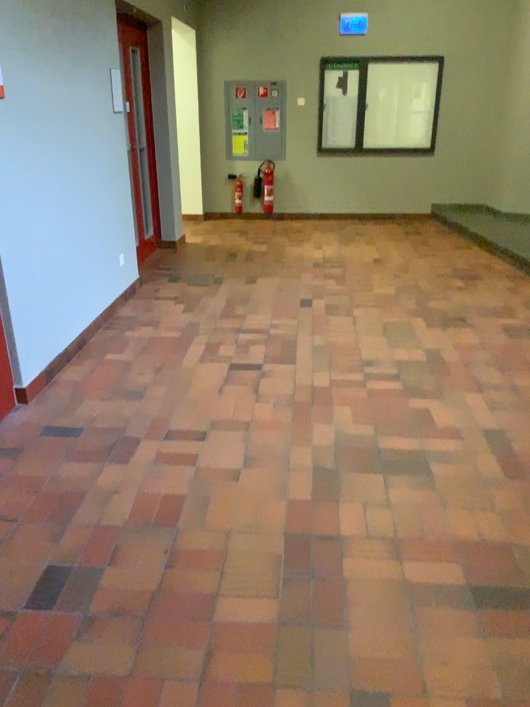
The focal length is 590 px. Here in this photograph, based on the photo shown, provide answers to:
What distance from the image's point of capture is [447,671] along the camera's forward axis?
1.64 meters

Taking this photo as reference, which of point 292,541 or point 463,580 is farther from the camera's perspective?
point 292,541

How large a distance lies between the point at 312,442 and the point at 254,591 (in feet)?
3.14

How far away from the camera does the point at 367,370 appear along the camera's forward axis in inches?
138

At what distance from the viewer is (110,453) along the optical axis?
2670mm

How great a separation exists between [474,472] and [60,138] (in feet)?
9.40

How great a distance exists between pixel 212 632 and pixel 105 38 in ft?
12.8

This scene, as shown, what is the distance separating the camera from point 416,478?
2.48m

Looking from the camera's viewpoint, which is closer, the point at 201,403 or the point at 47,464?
the point at 47,464

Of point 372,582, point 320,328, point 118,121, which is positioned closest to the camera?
point 372,582

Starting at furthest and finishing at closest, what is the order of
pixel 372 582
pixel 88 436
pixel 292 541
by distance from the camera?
1. pixel 88 436
2. pixel 292 541
3. pixel 372 582

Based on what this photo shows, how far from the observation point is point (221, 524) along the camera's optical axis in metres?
2.20

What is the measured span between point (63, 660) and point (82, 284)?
262cm

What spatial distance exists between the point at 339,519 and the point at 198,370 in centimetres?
154

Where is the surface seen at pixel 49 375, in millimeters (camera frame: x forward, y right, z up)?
(3420, -1250, -174)

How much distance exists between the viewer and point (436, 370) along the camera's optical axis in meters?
3.51

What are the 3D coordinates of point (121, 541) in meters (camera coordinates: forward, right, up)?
(2.12, -0.52, -0.71)

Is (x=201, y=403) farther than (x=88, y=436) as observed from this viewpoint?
Yes

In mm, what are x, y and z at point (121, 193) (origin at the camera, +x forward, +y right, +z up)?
(4598, -1118, 1196)

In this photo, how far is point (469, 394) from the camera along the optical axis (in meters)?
3.20

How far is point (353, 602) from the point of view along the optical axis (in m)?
1.86

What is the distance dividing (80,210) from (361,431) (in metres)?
2.27

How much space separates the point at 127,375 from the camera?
135 inches
